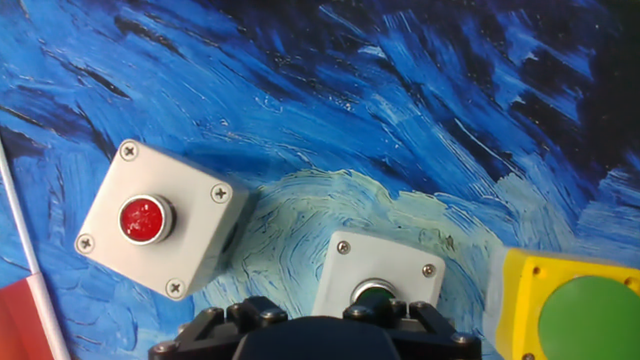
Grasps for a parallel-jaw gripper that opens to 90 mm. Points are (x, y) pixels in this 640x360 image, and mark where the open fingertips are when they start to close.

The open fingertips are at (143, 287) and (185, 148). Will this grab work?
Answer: Yes

